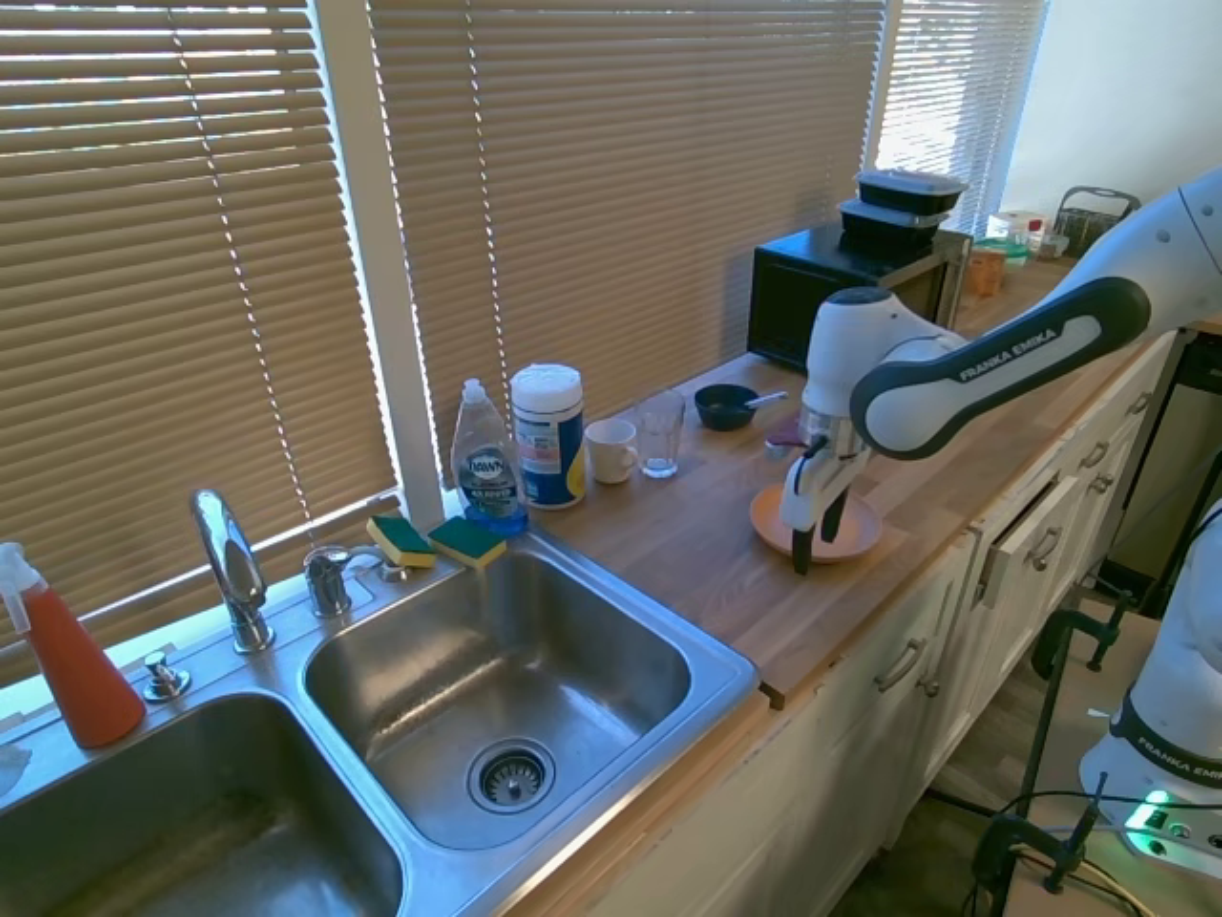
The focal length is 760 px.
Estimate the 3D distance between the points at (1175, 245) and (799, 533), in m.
0.464
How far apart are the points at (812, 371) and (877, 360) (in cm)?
7.0
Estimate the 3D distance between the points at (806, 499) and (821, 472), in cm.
3.5
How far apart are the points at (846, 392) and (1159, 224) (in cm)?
30.8
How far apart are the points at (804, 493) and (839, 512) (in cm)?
16.8
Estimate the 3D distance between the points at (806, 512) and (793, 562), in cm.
12.4
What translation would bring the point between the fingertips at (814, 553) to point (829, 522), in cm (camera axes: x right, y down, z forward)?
2.4, -3.9, 1.5
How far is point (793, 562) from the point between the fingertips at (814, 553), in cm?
5.1
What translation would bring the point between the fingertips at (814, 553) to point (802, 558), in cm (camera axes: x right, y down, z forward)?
-2.7, 0.1, -5.0
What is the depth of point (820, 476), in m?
0.852
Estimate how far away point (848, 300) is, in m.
0.806
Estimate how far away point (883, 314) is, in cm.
79.5
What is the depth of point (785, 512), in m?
0.871
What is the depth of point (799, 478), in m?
0.842
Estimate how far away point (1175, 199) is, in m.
0.627
